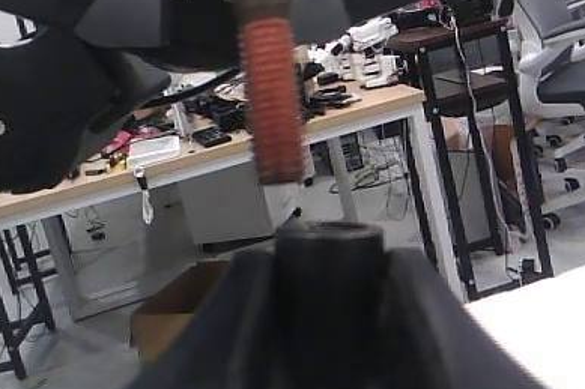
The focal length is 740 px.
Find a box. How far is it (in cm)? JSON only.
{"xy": [161, 319], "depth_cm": 203.2}
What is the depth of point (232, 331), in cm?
9.0
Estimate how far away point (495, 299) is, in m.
0.751
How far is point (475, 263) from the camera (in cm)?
243.1
